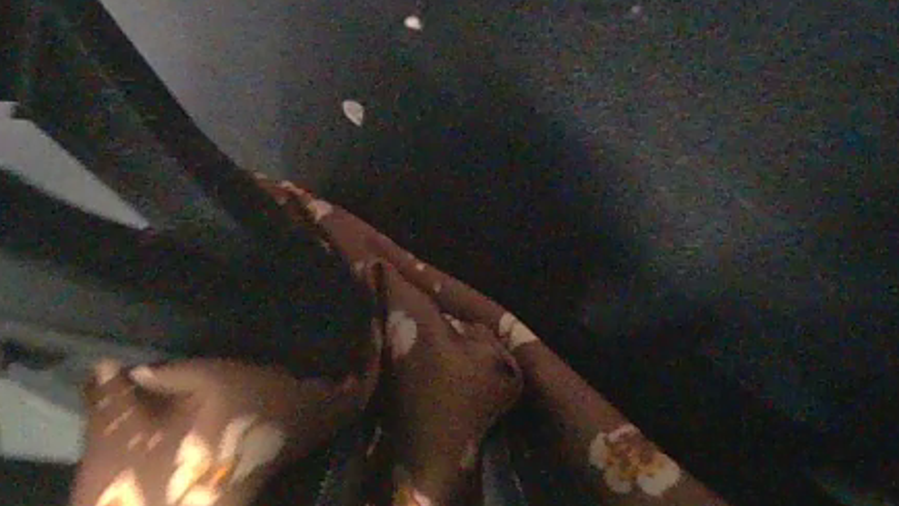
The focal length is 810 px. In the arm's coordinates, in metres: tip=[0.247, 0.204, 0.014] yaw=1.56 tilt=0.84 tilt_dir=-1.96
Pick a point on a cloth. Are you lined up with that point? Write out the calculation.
Cloth: pixel (189, 440)
Going straight down, the gripper lands at: (423, 457)
Offset right in the picture ~ -0.004 m
Offset up in the picture ~ 0.011 m
Picture right, in the arm's axes = (cos(yaw), sin(yaw)) = (cos(1.56), sin(1.56)) = (0.011, 1.000)
Picture up, in the arm's axes = (-sin(yaw), cos(yaw)) = (-1.000, 0.011)
Move = offset right * picture right + offset up * picture up = -0.004 * (0.011, 1.000) + 0.011 * (-1.000, 0.011) = (-0.011, -0.004) m
Goal = tip + move = (0.247, 0.204) + (-0.011, -0.004) = (0.236, 0.200) m
Length of the move = sqrt((-0.011)**2 + (-0.004)**2) = 0.012 m
Lined up (within 0.02 m)? 0.012 < 0.02, so yes
